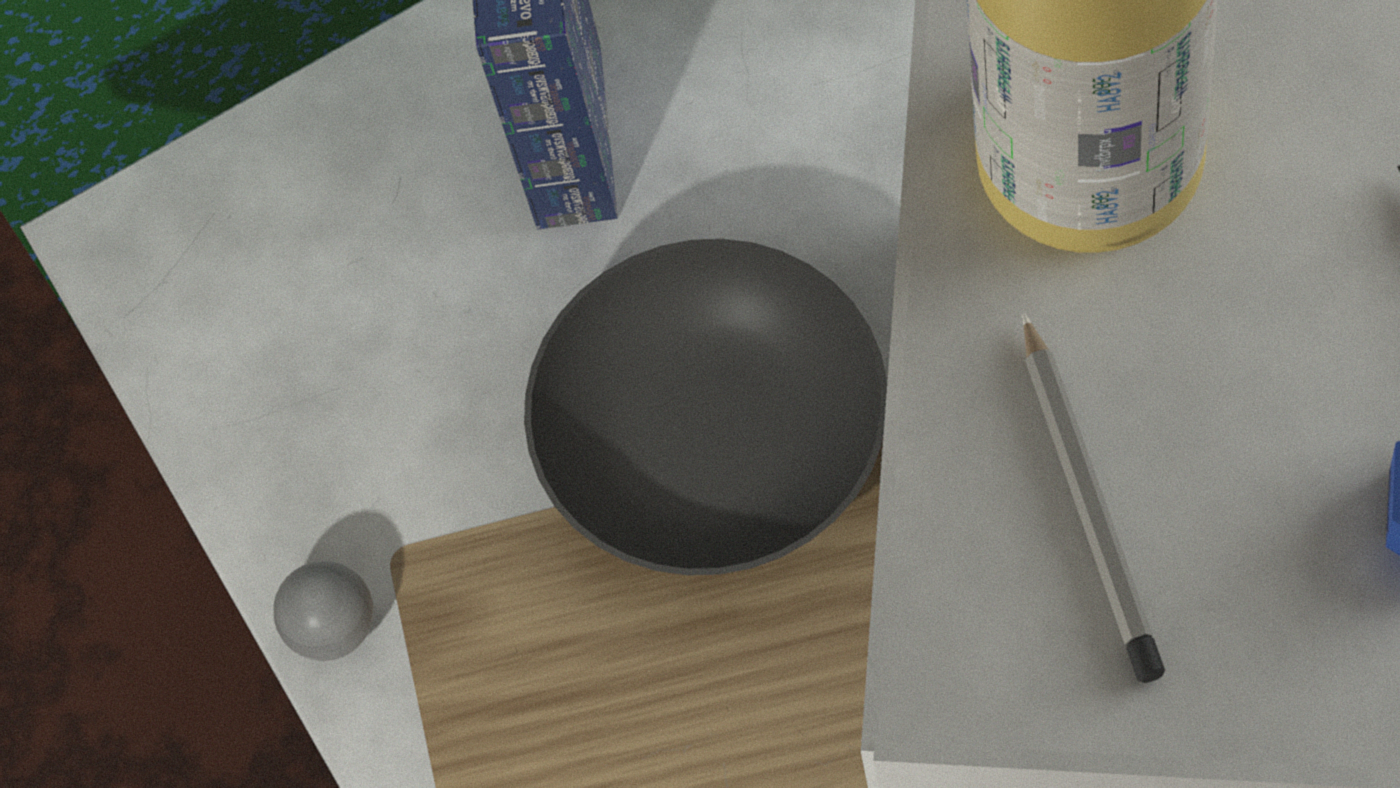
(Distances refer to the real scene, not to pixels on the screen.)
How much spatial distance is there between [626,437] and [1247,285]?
59.9 cm

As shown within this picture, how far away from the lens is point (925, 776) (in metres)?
0.912

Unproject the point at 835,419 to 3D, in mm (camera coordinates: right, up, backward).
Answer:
(60, -11, -1499)

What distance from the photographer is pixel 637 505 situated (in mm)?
1498

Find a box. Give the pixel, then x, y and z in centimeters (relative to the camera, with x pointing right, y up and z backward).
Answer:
(550,104), at (-6.4, 12.4, -145.7)

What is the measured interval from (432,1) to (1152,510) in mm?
771

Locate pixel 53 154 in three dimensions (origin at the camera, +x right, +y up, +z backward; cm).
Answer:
(-34.0, 12.6, -178.6)

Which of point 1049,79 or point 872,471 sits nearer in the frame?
point 1049,79

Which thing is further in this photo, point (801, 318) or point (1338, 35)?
point (801, 318)

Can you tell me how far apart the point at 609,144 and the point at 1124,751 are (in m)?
0.722

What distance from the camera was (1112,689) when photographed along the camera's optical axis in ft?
2.968

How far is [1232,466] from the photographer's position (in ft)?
3.039

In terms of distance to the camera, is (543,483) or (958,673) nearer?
(958,673)

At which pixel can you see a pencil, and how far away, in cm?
[1092, 508], 91.8 cm

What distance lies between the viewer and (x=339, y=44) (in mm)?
1847

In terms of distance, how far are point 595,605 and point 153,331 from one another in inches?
9.87

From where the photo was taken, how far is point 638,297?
4.984ft

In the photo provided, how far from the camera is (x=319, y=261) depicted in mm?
1570

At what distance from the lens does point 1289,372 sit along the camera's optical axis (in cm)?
93.5
